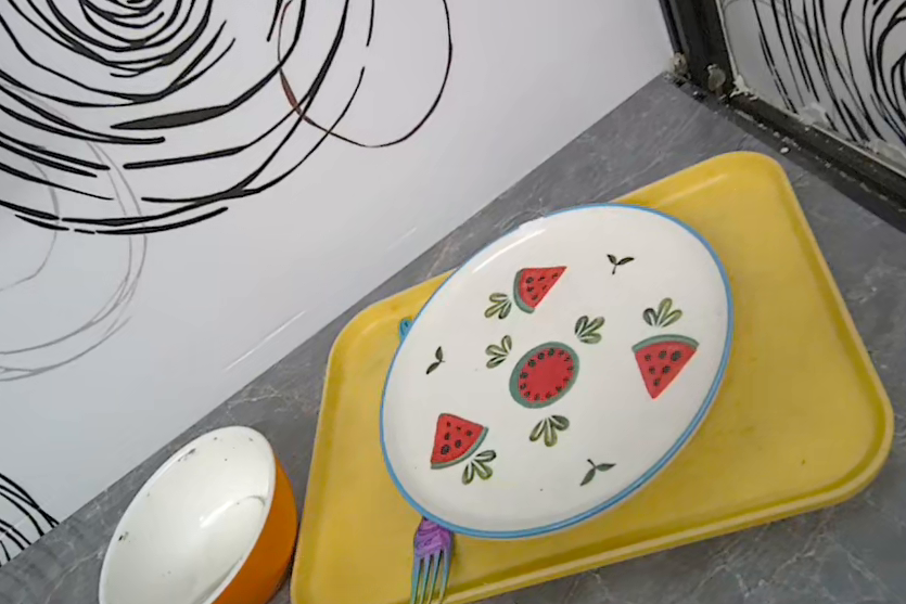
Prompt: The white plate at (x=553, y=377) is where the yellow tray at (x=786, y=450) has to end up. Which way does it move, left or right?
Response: left

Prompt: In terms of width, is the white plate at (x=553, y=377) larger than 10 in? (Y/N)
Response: N.

